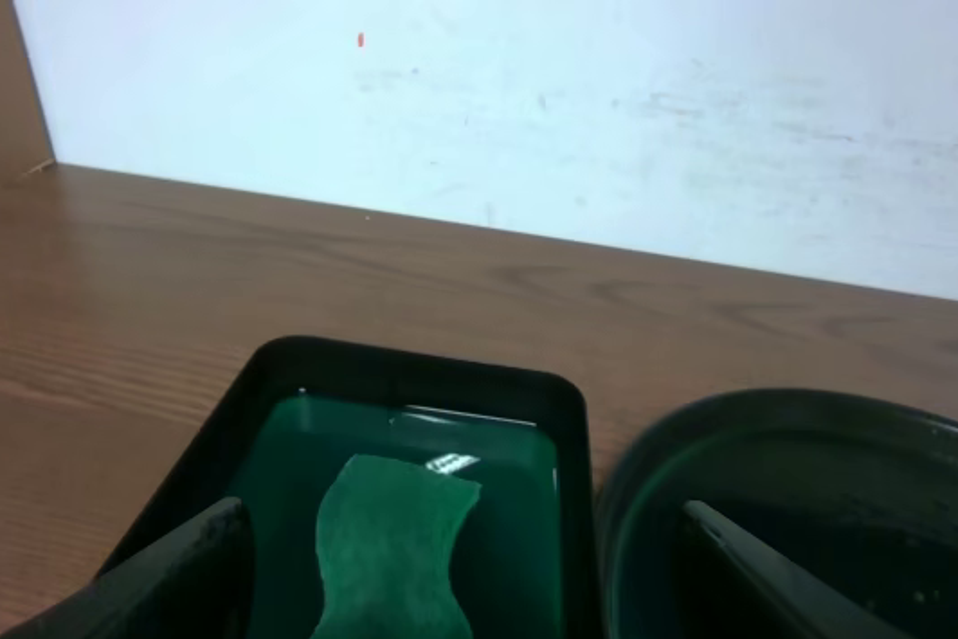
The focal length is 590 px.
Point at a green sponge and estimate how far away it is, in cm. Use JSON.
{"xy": [393, 512], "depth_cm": 26.0}
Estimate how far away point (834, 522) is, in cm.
31.6
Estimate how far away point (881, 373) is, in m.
0.456
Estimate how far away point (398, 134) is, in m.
0.566
